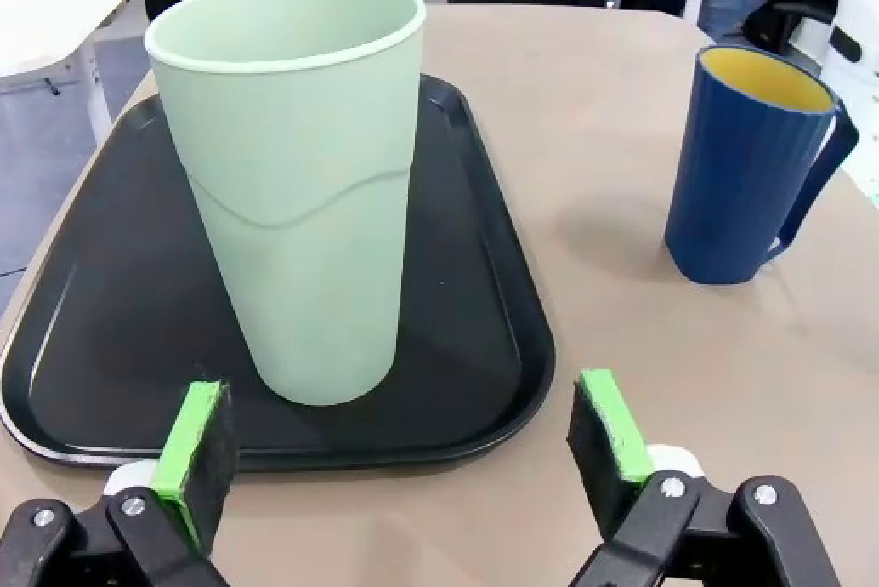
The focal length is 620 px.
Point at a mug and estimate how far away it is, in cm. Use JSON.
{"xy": [752, 167], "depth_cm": 26.1}
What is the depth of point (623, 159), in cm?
41.8
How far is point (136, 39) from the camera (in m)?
3.05
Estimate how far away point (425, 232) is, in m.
0.35
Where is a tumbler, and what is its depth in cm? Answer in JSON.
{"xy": [296, 177], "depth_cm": 17.4}
